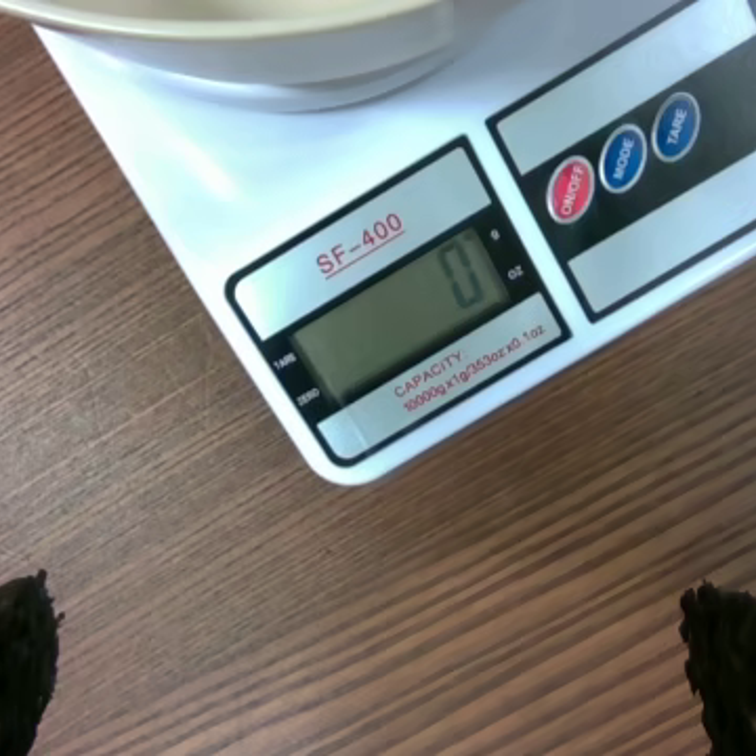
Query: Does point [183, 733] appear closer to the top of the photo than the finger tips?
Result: No.
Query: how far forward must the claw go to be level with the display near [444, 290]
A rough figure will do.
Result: 9 cm.
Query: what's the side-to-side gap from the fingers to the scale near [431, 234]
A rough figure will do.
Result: 1 cm to the right.
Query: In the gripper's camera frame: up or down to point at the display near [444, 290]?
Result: Up.
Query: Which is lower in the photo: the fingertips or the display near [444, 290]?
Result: The fingertips.
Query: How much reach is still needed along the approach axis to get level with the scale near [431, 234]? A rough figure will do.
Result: 9 cm.
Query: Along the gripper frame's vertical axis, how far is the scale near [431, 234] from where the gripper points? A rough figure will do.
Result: 3 cm up.
